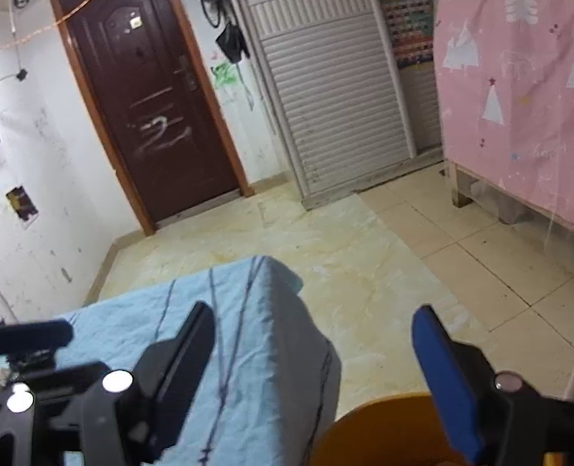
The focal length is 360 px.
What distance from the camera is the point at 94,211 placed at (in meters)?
2.50

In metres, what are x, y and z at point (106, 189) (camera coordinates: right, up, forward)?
(-1.370, 0.323, 2.481)

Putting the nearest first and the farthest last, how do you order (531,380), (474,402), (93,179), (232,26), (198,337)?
(474,402)
(198,337)
(531,380)
(232,26)
(93,179)

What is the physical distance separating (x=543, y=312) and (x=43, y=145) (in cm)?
282.2

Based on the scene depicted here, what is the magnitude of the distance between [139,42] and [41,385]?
2638mm

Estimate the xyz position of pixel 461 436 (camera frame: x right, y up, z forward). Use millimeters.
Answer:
(41, -50, 70)

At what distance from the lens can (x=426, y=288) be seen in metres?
1.30

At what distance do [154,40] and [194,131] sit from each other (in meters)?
0.75

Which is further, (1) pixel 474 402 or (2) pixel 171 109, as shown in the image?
(2) pixel 171 109

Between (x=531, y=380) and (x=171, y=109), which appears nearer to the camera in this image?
(x=531, y=380)

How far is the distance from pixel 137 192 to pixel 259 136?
101.4cm

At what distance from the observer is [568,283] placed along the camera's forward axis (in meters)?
1.01

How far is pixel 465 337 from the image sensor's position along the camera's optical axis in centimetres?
103.8

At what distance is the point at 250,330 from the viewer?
29.2 centimetres

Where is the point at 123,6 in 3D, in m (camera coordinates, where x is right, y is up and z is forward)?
(-1.192, 1.584, 1.995)

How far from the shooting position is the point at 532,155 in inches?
40.44

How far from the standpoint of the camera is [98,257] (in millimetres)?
2331

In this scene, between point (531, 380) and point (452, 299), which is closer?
point (531, 380)

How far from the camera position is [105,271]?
2348 millimetres

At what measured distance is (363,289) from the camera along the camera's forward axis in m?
1.43

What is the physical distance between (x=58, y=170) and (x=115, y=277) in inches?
33.23

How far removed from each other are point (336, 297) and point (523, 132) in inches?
37.97

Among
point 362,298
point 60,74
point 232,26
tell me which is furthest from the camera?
point 60,74
